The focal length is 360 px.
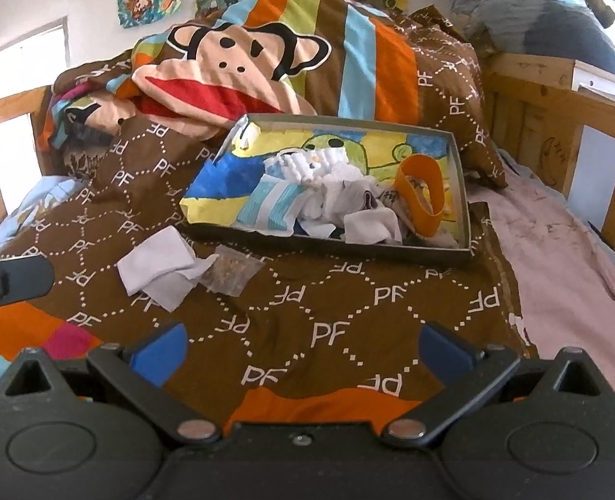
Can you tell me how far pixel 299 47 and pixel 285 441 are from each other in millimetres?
754

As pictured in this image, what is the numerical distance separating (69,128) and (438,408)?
83.6 centimetres

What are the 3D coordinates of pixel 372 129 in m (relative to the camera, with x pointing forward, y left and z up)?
(0.633, -0.122, 0.223)

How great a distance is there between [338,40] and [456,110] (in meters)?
0.278

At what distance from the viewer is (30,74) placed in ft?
4.756

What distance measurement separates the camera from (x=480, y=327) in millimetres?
294

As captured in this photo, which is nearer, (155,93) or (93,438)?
(93,438)

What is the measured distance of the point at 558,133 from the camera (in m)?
0.587

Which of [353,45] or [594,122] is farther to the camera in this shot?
[353,45]

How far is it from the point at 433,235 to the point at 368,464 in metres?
0.408

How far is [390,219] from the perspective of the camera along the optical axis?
427 millimetres

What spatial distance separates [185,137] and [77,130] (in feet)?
0.846

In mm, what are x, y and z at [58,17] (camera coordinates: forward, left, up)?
(1282, 1355, 1269)

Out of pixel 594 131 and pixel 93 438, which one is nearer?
pixel 93 438

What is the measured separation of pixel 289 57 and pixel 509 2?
2.372ft

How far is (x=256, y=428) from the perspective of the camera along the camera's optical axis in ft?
0.191

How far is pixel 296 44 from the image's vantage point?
660 mm

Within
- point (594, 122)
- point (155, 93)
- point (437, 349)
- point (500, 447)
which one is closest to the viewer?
point (500, 447)

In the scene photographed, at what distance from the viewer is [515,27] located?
761 mm

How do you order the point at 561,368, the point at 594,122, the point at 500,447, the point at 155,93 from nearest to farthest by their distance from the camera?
the point at 500,447
the point at 561,368
the point at 594,122
the point at 155,93

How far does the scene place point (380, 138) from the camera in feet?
2.053

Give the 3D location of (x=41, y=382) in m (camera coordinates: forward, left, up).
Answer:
(0.068, 0.067, -0.034)

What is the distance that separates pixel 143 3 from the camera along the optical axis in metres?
1.234
